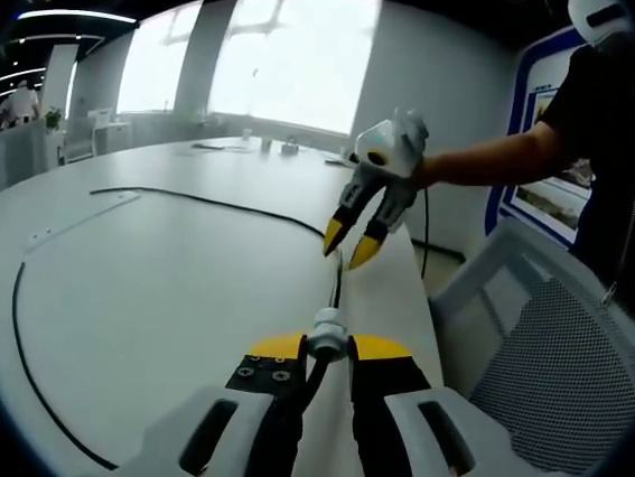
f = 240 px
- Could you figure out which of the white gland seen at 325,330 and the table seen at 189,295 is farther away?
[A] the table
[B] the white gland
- [A]
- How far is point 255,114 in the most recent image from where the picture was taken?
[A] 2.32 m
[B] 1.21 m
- [A]
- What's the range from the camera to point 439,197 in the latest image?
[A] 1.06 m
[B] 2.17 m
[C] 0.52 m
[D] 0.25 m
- [B]
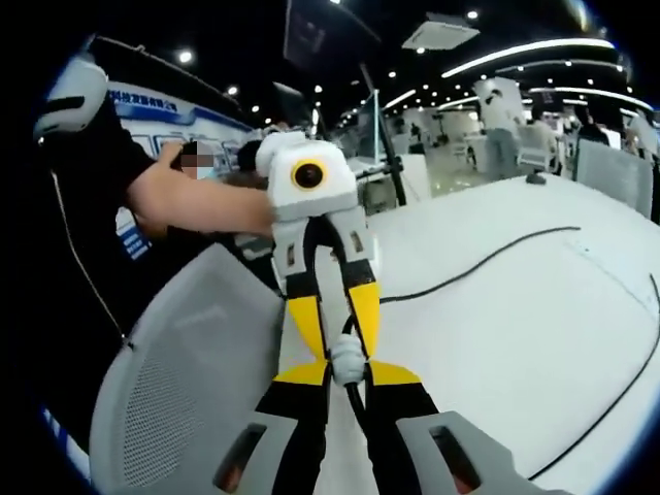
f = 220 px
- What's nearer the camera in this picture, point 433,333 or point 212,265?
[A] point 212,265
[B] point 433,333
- [B]
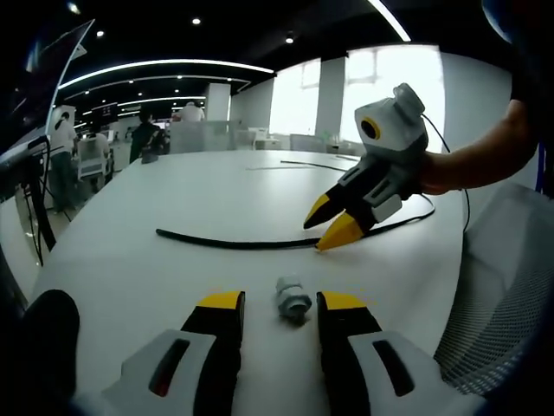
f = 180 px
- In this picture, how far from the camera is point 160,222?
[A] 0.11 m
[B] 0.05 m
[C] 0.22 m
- [C]
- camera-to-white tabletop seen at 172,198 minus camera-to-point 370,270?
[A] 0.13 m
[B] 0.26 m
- [A]
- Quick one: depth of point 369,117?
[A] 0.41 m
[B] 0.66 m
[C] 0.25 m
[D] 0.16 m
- [D]
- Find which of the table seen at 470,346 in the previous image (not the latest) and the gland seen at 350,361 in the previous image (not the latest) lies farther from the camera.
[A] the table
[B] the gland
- [A]
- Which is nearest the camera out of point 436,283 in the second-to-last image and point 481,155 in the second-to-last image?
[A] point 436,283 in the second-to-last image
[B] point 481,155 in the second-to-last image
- [A]
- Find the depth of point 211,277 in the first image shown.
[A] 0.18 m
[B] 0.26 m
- [B]
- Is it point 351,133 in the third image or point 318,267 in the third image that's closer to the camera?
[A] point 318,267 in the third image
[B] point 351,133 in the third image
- [A]
